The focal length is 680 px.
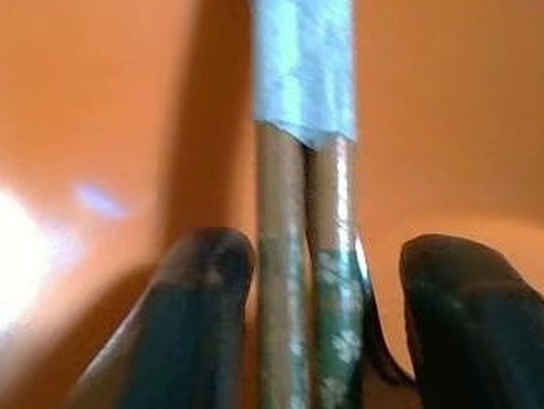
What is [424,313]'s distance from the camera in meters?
0.084

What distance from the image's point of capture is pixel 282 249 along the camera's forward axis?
0.303ft

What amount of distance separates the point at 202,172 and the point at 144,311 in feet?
0.137

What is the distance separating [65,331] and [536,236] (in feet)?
0.280

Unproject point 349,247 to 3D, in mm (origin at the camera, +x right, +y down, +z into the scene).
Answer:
(11, 6, 93)

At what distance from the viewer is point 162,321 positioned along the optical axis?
0.246 feet

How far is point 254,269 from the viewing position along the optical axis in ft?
0.327

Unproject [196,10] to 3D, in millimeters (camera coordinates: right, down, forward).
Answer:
(-13, -32, 112)

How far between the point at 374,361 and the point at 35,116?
68 millimetres

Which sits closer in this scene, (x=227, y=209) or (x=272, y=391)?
(x=272, y=391)

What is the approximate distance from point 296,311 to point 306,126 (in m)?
0.026

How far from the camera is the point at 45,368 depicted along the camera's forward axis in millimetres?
111

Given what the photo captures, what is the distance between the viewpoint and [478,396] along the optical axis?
6.8 centimetres

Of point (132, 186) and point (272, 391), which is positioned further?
point (132, 186)

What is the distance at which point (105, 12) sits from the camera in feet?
0.362

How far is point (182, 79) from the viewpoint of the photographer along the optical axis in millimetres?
114

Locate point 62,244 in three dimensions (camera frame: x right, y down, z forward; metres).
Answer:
(-0.036, 0.007, 0.115)

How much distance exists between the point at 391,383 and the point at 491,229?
1.58 inches

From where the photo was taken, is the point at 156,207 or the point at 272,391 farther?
the point at 156,207

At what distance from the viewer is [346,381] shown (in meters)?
0.087
